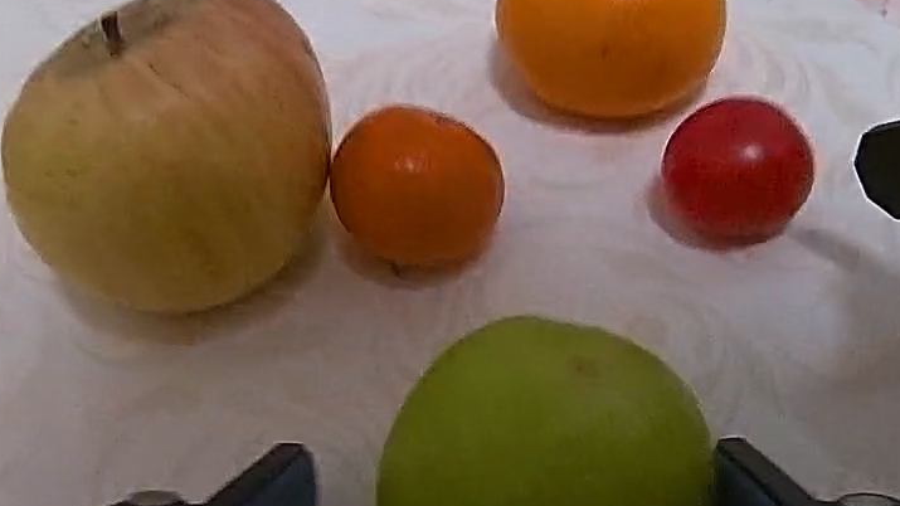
Question: Which edge of the image, right or left, should be trimmed inward to remove the small red fruit at [738, 169] while keeping the green fruit at [549, 458]?
Answer: right

Question: Suppose a laser rangefinder on the camera measures both. Which reflection returns sooner, the small orange fruit at [612, 10] or the green fruit at [549, 458]?
Answer: the green fruit

Question: If the robot must leave behind whichever item appears nearer the bottom of the photo, which of the small orange fruit at [612, 10] or the green fruit at [549, 458] does it take?
Answer: the small orange fruit

Question: After mirroring the image left-to-right, which would appear higher, the green fruit at [549, 458] or the small red fruit at [738, 169]?
Answer: the small red fruit

Question: In a left-right flipped copy of this picture, which side would the green fruit at [549, 458] be on relative to the small red fruit at [738, 169], right or left?
Answer: right

Question: If the robot shifts sideways to the camera's right, does it go toward or away from the small orange fruit at [612, 10]?
Answer: toward

